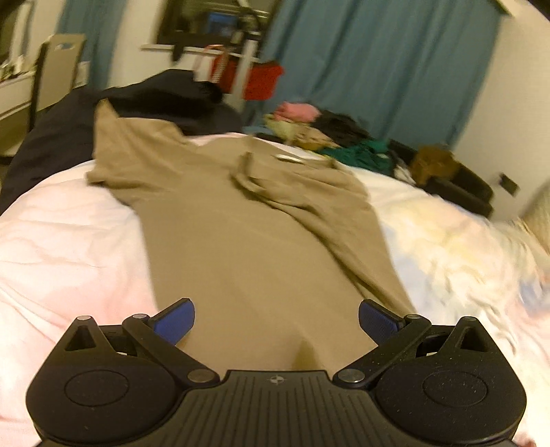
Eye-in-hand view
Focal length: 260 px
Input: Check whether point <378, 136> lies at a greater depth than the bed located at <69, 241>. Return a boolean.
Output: True
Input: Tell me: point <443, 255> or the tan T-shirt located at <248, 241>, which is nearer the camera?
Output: The tan T-shirt located at <248, 241>
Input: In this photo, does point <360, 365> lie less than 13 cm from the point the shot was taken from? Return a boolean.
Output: True
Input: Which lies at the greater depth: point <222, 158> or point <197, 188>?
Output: Point <222, 158>
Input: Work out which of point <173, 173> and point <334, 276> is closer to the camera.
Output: Point <334, 276>
